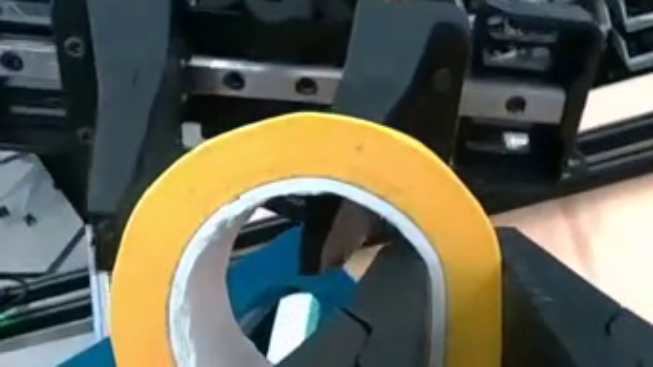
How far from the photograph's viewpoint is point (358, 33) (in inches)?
5.94

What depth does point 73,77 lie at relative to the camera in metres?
0.164

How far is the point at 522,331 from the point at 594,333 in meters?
0.016

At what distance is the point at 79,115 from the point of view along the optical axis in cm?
17.0

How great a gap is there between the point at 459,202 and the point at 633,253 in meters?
0.434

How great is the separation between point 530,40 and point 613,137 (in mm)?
453

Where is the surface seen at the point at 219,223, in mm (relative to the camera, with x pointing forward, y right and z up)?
(96, -16, -6)

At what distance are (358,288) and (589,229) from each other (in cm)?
47.6

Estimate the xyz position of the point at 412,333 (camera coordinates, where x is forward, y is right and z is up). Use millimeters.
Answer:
(69, 10, -17)

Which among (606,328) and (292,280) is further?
(292,280)

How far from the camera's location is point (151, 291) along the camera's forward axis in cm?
9.8

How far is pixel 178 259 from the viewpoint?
0.319 ft

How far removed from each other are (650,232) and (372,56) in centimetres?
41.3

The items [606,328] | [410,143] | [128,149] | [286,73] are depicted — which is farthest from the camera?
[286,73]

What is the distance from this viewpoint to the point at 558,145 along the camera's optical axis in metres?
0.180

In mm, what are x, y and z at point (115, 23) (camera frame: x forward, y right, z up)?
(152, -50, 38)

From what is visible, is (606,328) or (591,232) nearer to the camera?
(606,328)

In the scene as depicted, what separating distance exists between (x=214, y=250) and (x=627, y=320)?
0.205ft

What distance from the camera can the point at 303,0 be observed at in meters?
0.173

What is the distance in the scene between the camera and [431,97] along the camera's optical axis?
0.155 meters

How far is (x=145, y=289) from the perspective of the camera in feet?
0.323

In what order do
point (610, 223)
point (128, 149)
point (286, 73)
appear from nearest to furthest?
point (128, 149)
point (286, 73)
point (610, 223)

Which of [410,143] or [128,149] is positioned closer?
[410,143]
